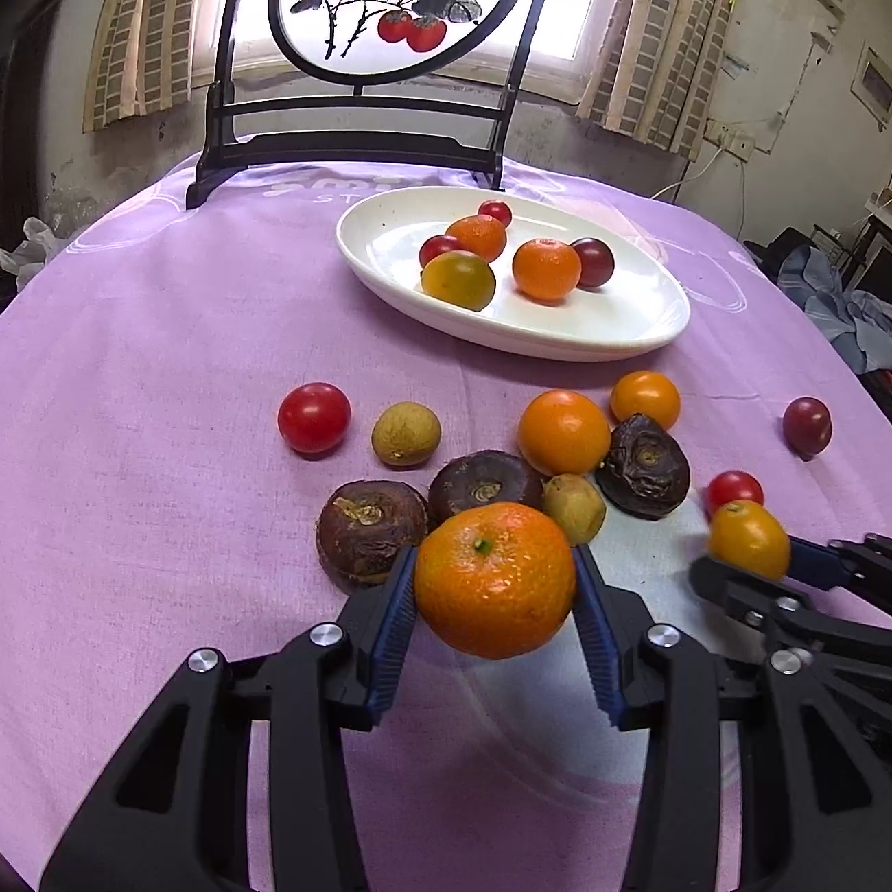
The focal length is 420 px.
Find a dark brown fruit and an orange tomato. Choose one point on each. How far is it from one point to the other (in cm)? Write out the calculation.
Dark brown fruit: pixel (368, 519), depth: about 13.1 cm
Orange tomato: pixel (562, 429), depth: about 16.6 cm
Offset in the image plane: about 7.5 cm
Depth offset = 16.6 - 13.1 = 3.5 cm
Distance = sqrt(offset in the image plane^2 + depth offset^2) = sqrt(7.5^2 + 3.5^2) = 8.3 cm
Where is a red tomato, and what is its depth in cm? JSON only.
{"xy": [314, 413], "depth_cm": 15.3}
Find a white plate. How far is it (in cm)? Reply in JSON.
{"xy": [642, 308], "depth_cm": 29.6}
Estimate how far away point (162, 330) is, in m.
0.185
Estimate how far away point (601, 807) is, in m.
0.099
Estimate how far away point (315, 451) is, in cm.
15.9
